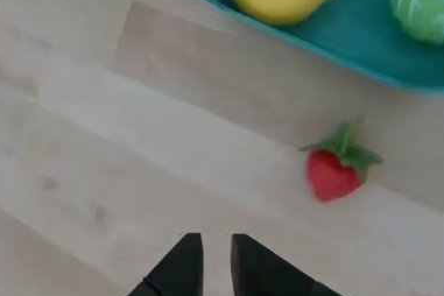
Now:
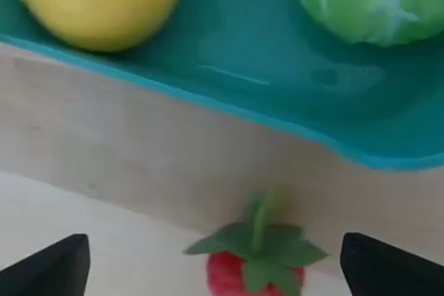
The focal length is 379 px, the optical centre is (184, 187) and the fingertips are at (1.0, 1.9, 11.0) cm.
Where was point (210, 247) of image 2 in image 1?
[313, 150]
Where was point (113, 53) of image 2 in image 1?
[277, 26]
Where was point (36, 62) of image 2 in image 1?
[211, 29]
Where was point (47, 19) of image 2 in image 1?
[245, 0]
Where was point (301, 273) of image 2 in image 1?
[366, 170]
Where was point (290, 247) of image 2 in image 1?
[361, 155]
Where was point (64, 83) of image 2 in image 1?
[228, 45]
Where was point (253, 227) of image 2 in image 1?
[343, 139]
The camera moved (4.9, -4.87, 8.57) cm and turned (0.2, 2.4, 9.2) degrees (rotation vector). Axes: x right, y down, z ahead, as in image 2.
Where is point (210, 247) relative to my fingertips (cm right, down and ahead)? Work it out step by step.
In image 1: (313, 150)
Lens distortion: small
Corrected for the turn = (313, 150) rotated by (-0.2, -2.4, -9.2) degrees = (288, 133)
Shift in y = 133 − 247 = -114 px
Pixels from centre = 133 − 187 = -54 px
Depth = (focal length × move down − pixels from centre × move ahead) / shift = (379 × (-4.87) − (-54) × 8.57) / (-114) = (-1845.73 − (-462.78)) / (-114) = -1382.95 / (-114) = 12.1 cm
Right of the camera = (x − centre x) × depth / focal length = (210 − 184) × 12.1 / 379 = 0.8 cm
Down from the camera = (y − centre y) × depth / focal length = (247 − 187) × 12.1 / 379 = 1.9 cm
Offset = (right, down, depth) − fingertips = (0.8, 1.9, 12.1) − (1.0, 1.9, 11.0) = (-0.2, 0.0, 1.1) cm
Between the fingers? maybe
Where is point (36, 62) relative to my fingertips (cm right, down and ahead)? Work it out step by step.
In image 1: (211, 29)
Lens distortion: small
Corrected for the turn = (211, 29) rotated by (-0.2, -2.4, -9.2) degrees = (170, 30)
Shift in x = 170 − 36 = 134 px
Pixels from centre = 170 − 184 = -14 px
Depth = (focal length × move right − pixels from centre × move ahead) / shift = (379 × 4.9 − (-14) × 8.57) / 134 = (1857.1 − (-119.98)) / 134 = 1977.08 / 134 = 14.8 cm
Right of the camera = (x − centre x) × depth / focal length = (36 − 184) × 14.8 / 379 = -5.8 cm
Down from the camera = (y − centre y) × depth / focal length = (62 − 187) × 14.8 / 379 = -4.9 cm
Offset = (right, down, depth) − fingertips = (-5.8, -4.9, 14.8) − (1.0, 1.9, 11.0) = (-6.8, -6.8, 3.8) cm
Between the fingers? no
